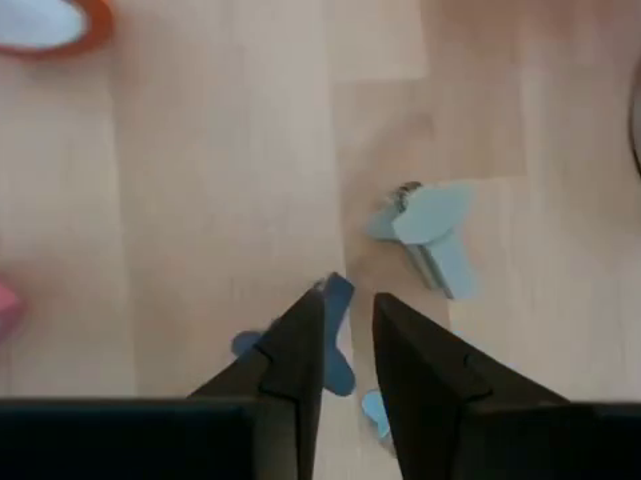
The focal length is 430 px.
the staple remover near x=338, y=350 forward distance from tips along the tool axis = 0.069 metres.
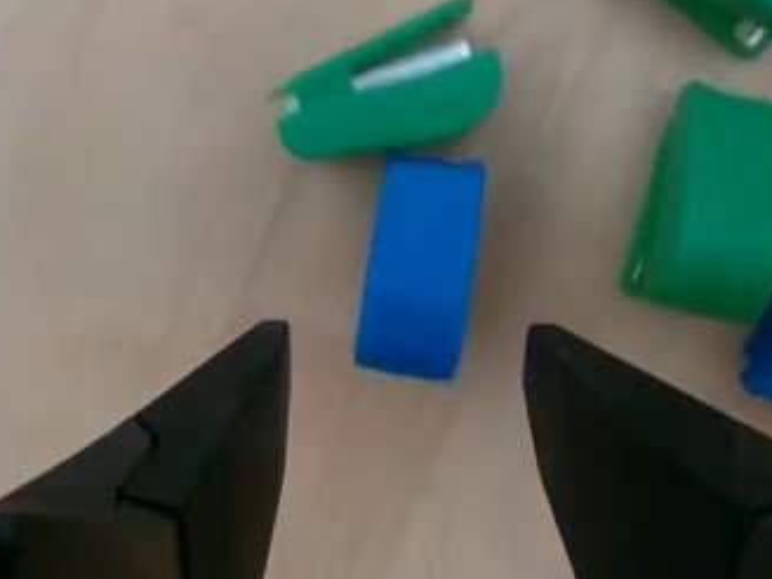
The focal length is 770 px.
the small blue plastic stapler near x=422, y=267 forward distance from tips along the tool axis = 0.020 metres.
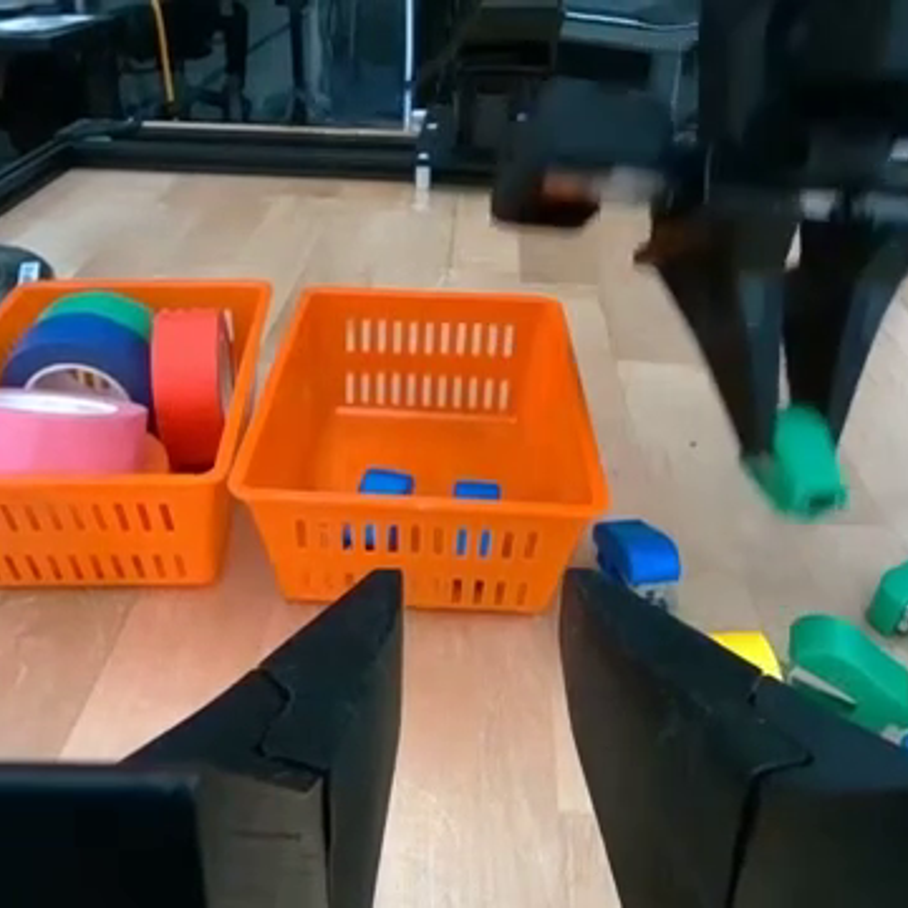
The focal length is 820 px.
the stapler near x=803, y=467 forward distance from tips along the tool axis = 0.139 metres.
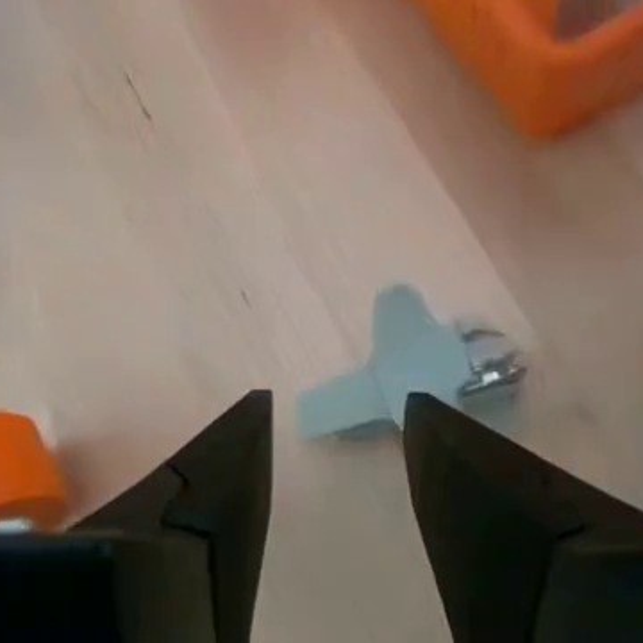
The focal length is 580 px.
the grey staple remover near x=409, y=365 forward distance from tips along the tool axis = 0.040 metres.
